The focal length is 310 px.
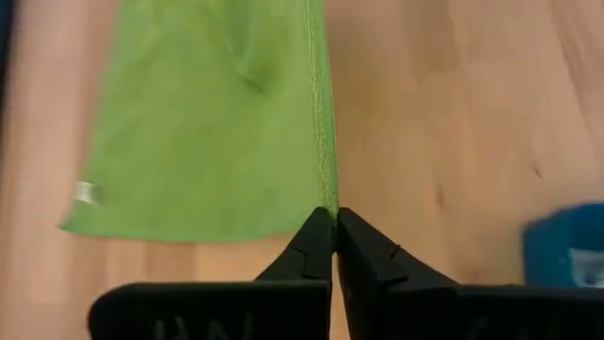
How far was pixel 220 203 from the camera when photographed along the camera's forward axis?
0.306 meters

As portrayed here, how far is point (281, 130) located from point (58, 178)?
259mm

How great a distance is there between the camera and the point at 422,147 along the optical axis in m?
0.293

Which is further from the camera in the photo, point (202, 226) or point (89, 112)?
point (89, 112)

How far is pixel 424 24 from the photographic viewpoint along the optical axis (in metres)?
0.321

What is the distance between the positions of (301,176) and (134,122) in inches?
7.93

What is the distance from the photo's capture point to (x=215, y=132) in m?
0.324

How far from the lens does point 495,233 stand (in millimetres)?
269

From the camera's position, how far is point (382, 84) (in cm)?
31.2

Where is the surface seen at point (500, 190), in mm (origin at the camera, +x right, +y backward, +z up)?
(178, -276, -16)

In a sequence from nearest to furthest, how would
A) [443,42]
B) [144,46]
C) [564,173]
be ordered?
[564,173] < [443,42] < [144,46]

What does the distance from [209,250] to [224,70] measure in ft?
0.636

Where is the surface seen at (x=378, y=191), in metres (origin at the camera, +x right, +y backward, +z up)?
(0.070, -0.290, -0.017)

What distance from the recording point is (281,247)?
29.0cm

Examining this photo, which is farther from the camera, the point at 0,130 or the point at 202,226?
the point at 0,130

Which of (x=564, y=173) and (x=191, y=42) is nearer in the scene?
(x=564, y=173)

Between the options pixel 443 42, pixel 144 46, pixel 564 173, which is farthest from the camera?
pixel 144 46

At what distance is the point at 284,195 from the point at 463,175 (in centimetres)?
16.9

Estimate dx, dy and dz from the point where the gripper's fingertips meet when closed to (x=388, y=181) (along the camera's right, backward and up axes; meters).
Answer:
(0.069, -0.181, 0.011)

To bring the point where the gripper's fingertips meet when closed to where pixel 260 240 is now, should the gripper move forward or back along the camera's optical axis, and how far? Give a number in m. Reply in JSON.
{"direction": "forward", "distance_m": 0.185}

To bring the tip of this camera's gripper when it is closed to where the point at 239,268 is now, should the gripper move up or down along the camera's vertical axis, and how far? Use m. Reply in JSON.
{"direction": "down", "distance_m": 0.072}

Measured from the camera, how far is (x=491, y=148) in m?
0.285

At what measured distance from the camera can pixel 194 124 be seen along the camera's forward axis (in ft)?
1.078

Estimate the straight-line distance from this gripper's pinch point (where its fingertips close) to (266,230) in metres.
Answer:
0.193

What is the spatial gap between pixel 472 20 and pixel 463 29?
14 mm

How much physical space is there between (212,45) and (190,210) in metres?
0.186

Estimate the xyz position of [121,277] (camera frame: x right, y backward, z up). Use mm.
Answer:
(-184, -304, -105)
